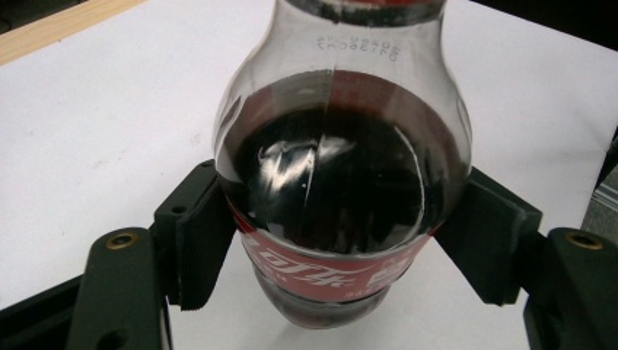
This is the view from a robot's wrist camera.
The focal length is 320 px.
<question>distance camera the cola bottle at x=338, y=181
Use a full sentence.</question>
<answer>From the viewpoint of this photo, the cola bottle at x=338, y=181 is 7.0 cm away.</answer>
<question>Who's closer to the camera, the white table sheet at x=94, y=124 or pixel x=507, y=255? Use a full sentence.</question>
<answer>Checking the white table sheet at x=94, y=124 against pixel x=507, y=255, the one with less depth is pixel x=507, y=255.</answer>
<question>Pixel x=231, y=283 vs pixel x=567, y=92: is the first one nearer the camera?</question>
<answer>yep</answer>
